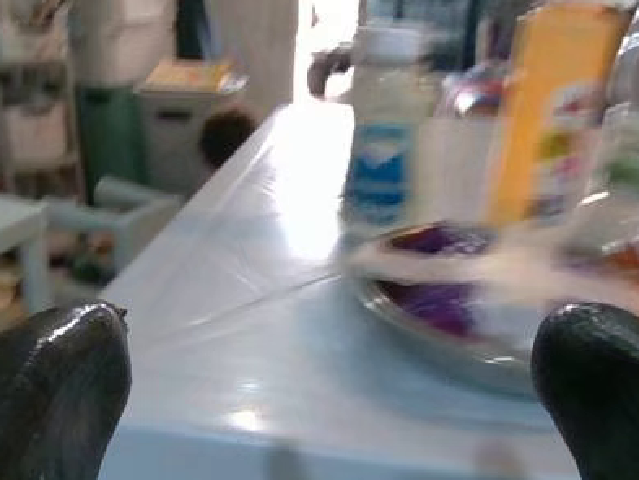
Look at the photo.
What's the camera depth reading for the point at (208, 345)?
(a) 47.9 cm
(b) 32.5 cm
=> b
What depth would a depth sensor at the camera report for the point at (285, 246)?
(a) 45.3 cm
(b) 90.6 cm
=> a
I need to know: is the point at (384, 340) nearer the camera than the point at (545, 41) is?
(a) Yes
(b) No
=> a
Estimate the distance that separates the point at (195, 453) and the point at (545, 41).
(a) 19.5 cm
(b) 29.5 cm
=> b
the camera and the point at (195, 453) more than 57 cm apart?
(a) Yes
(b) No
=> b
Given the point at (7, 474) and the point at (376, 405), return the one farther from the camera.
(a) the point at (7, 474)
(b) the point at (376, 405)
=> b
